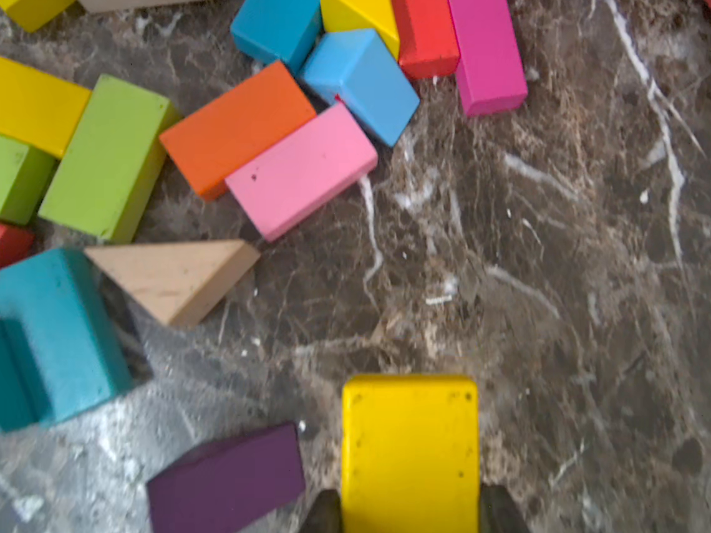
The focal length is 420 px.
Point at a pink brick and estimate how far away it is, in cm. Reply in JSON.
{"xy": [325, 155], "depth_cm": 18.3}
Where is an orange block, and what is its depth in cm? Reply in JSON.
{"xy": [262, 111], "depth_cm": 18.2}
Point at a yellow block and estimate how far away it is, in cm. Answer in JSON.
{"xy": [408, 456], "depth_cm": 8.6}
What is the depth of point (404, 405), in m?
0.087
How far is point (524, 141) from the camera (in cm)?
21.2
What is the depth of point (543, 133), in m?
0.214
